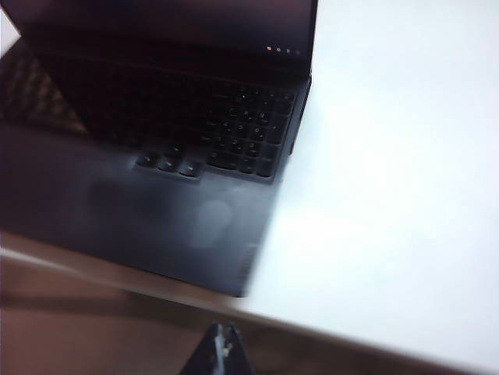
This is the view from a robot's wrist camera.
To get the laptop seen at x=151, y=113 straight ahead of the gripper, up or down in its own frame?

Down.

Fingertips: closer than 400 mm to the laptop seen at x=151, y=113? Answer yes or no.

Yes.

